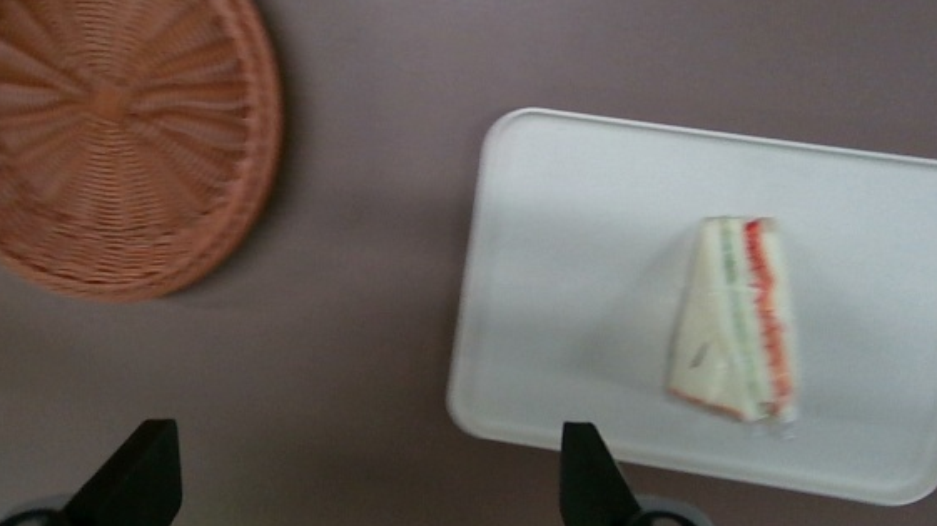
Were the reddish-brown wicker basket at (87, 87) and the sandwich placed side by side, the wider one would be the reddish-brown wicker basket.
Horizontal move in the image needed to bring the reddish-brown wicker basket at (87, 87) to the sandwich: right.
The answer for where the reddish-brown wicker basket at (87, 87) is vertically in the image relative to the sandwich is up.
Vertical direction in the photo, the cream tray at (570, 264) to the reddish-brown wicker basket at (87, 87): up.
